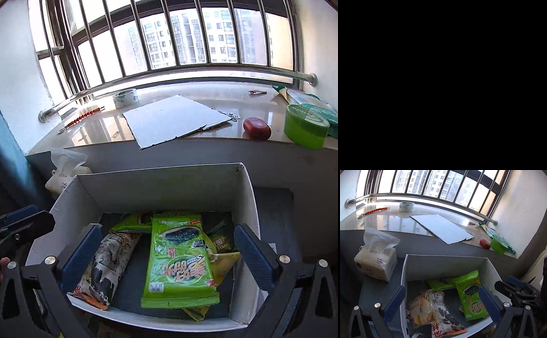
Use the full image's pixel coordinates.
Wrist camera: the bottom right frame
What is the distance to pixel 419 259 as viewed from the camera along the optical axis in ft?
0.715

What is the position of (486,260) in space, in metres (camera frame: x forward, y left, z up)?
(0.312, -0.164, -0.022)

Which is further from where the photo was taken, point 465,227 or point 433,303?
point 465,227

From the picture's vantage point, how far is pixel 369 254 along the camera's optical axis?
0.198 metres

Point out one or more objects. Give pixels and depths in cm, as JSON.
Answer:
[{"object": "tissue pack", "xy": [376, 261], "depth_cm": 19.5}, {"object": "white box", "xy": [444, 259], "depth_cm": 24.4}, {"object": "rice cracker bag", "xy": [421, 310], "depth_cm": 18.3}]

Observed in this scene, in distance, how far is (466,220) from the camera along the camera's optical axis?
2.254ft

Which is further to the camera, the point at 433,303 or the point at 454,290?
the point at 454,290

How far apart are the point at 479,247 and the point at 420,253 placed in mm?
251

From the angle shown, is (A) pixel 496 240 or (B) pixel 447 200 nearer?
(A) pixel 496 240

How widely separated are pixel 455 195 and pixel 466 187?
0.398ft

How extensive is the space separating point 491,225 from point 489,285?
2.566ft

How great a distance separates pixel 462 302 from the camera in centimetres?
22.7

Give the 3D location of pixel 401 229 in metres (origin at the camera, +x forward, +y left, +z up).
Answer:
(0.282, 0.147, 0.088)

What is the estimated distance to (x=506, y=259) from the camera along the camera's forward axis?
0.475 metres

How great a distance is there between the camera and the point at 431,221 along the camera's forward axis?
0.404m

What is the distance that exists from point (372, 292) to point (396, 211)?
426mm

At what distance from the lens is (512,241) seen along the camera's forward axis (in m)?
0.576

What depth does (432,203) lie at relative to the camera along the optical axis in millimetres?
686
